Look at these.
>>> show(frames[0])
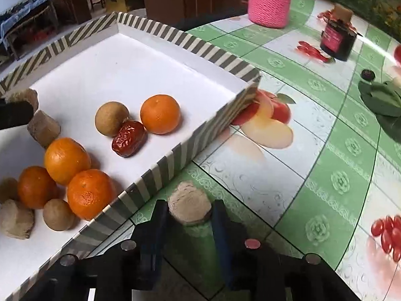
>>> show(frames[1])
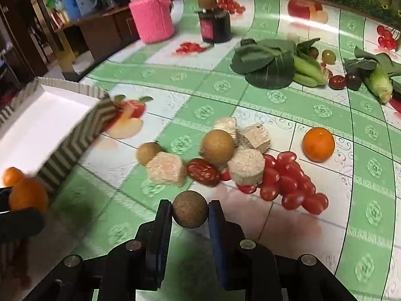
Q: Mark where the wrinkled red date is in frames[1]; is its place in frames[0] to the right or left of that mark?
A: left
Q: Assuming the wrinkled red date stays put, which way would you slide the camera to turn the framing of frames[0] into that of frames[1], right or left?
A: left
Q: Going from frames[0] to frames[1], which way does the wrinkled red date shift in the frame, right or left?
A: right
